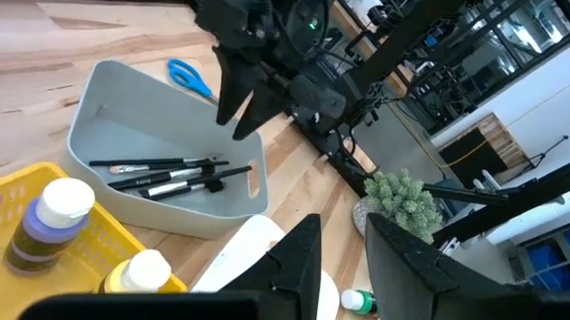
Prompt: Going by the photo, to move the yellow bottle at column 141, row 274 to where the purple bottle at column 53, row 223 is, would you go right or left? Return JSON.
Response: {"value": "left"}

Prompt: On screen, must the purple bottle at column 53, row 223 move down or up to reach the yellow bottle at column 141, row 274? Return JSON.
Response: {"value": "down"}

Prompt: Can you tell me whether moving the gripper 100 mm forward would bring its fingertips beyond the yellow bottle at column 141, row 274? Return JSON.
Response: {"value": true}

